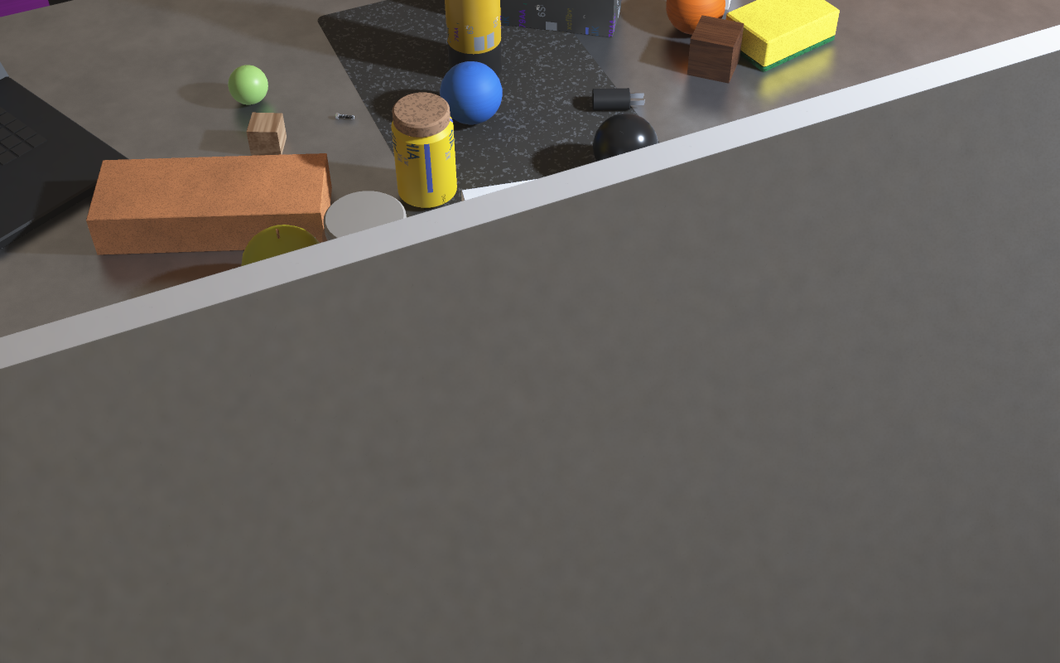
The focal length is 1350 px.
1. Which one's nearer, the sponge at column 783, row 29 or point column 455, row 484?
A. point column 455, row 484
B. the sponge at column 783, row 29
A. point column 455, row 484
2. From this vantage point, how far off is the block at column 266, row 133?
A. 1.41 m
B. 0.37 m
C. 0.19 m
D. 0.72 m
A. 1.41 m
3. Which is farther from the spot the photo was taken from, point column 761, row 256 or the ball at column 248, row 84?
A. point column 761, row 256
B. the ball at column 248, row 84
B. the ball at column 248, row 84
4. Report the depth value at point column 210, row 90.
A. 3.37 m
B. 1.51 m
C. 2.25 m
B. 1.51 m
5. What distance separates point column 80, row 194 from the camera?
A. 0.90 m
B. 1.38 m
B. 1.38 m
6. Between point column 464, row 34 and the sponge at column 783, row 29, how far is it?
A. 0.19 m
B. 0.11 m
C. 0.06 m
D. 0.36 m
D. 0.36 m
7. For this image, determine the depth of point column 234, row 214.
A. 2.71 m
B. 1.30 m
B. 1.30 m
8. Measure the block at column 266, row 133 to point column 107, row 177, straight line.
A. 0.26 m
B. 0.17 m
C. 0.07 m
D. 0.11 m
B. 0.17 m
